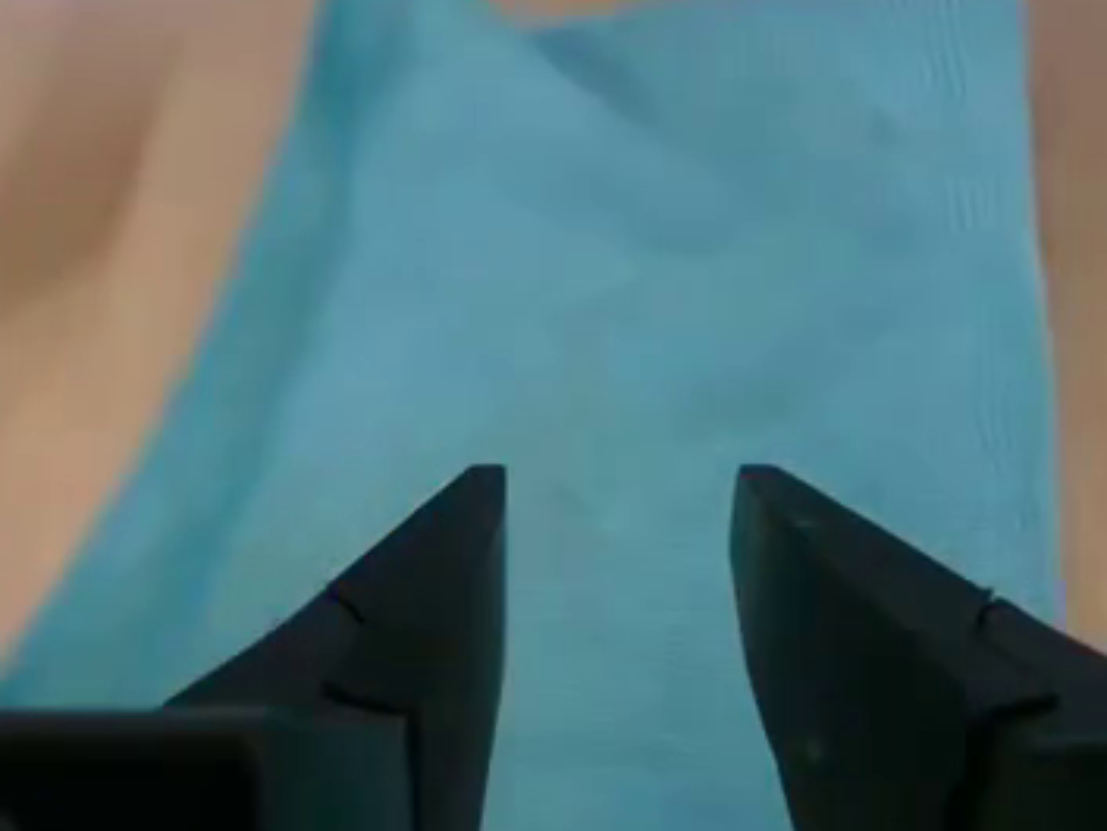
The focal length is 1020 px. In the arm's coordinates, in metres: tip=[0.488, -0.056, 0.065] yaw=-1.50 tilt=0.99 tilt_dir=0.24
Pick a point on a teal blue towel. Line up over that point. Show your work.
Teal blue towel: pixel (644, 243)
Spot straight below the gripper: (688, 699)
Gap right in the picture ~ 0.000 m
Gap up in the picture ~ 0.088 m
Picture right, in the arm's axes = (cos(yaw), sin(yaw)) = (cos(-1.50), sin(-1.50)) = (0.071, -0.997)
Picture up, in the arm's axes = (-sin(yaw), cos(yaw)) = (0.997, 0.071)
Move = gap right * picture right + gap up * picture up = 0.000 * (0.071, -0.997) + 0.088 * (0.997, 0.071) = (0.088, 0.006) m
New position = tip + move = (0.488, -0.056) + (0.088, 0.006) = (0.576, -0.050) m
Length of the move = sqrt(0.088**2 + 0.006**2) = 0.088 m
Lined up before moving (within 0.02 m)? 0.088 >= 0.02, so no
